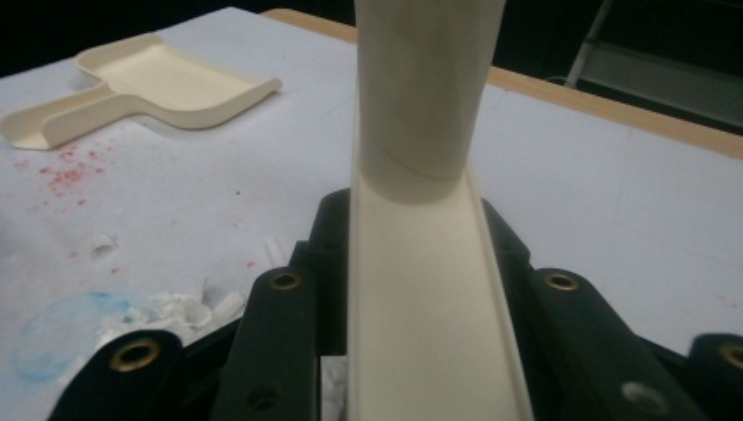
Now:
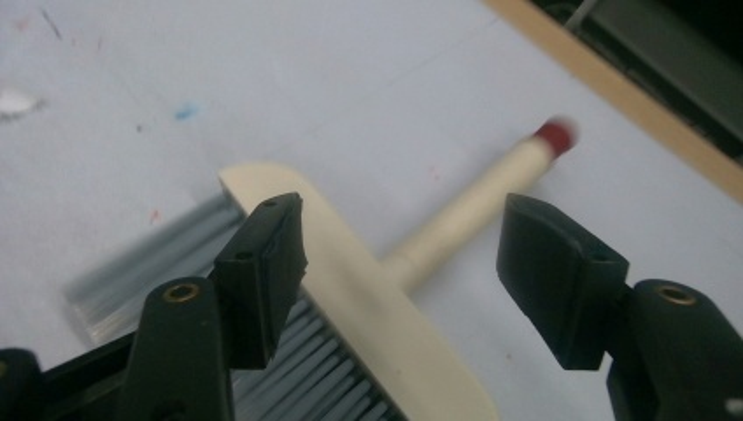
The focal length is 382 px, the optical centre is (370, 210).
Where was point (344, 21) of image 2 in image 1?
[533, 179]
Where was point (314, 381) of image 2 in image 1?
out of view
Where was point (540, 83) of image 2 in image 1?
[714, 173]
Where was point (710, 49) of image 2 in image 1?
[707, 74]
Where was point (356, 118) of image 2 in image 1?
[620, 268]
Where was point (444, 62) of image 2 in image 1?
[630, 185]
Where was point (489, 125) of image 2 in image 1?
[718, 231]
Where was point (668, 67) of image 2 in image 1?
[674, 98]
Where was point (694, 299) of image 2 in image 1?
on the gripper
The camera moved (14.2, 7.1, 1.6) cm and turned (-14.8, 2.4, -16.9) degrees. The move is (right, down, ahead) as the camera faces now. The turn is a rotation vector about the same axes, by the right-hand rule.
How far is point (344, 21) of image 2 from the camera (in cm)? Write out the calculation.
Same point in image 1: (533, 179)
Lens distortion: small
Without the rotation = (533, 179) rotated by (14.8, -2.4, 16.9) degrees = (537, 127)
Parallax in x = 537 − 344 = 193 px
Pixels from centre = 537 − 370 = 167 px
Depth = (focal length × move right − pixels from centre × move ahead) ÷ parallax = (382 × 14.2 − 167 × 1.6) ÷ 193 = (5424.4 − 267.2) ÷ 193 = 5157.2 ÷ 193 = 26.7 cm
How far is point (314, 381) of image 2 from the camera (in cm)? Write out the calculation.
Same point in image 1: out of view, so can't triangulate
Estimated depth ≈ 13.9 cm
